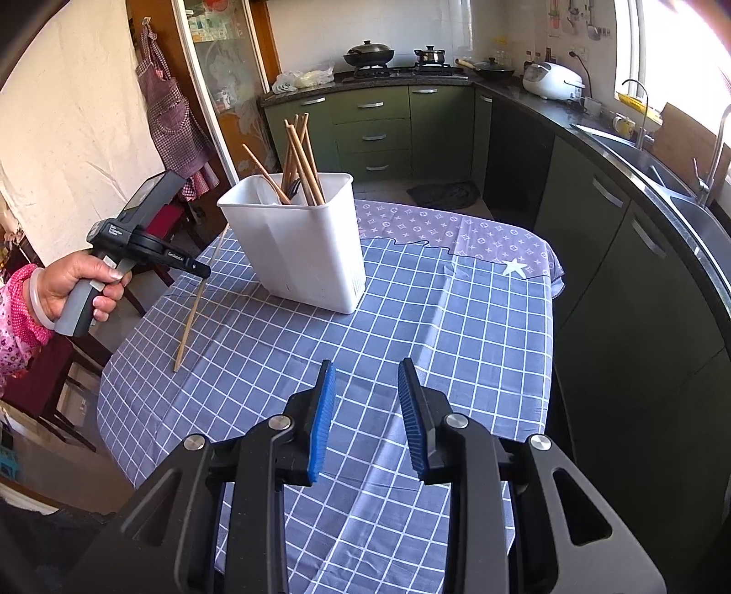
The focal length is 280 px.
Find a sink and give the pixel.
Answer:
(658, 168)

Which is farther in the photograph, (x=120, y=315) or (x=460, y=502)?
(x=120, y=315)

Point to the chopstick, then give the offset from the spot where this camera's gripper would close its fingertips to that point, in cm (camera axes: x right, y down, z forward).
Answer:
[189,322], offset (-25.1, -0.6, 22.1)

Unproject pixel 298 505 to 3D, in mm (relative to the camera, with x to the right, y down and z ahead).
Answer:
(-61, 192, 209)

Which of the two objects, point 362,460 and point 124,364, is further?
point 124,364

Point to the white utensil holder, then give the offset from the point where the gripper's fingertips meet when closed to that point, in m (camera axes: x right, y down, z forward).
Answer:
(298,242), offset (-0.063, -0.093, 0.132)

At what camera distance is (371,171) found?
5.657 ft

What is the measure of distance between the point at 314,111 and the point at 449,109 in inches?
31.61

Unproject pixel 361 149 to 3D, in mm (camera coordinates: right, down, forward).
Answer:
(-10, -959, 1598)

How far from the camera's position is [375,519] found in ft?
0.64

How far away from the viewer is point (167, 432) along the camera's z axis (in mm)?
262

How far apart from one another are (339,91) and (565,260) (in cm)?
144.0

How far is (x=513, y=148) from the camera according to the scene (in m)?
0.98

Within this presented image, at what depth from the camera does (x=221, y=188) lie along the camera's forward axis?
1.21m

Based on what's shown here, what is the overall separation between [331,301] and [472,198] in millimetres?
1656

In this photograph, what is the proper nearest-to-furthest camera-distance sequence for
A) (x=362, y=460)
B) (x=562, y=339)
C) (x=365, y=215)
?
1. (x=362, y=460)
2. (x=365, y=215)
3. (x=562, y=339)

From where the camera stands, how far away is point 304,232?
0.25m

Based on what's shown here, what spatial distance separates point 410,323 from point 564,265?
78.4 centimetres

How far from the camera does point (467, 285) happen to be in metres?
0.35

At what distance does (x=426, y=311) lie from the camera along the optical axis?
0.33 meters
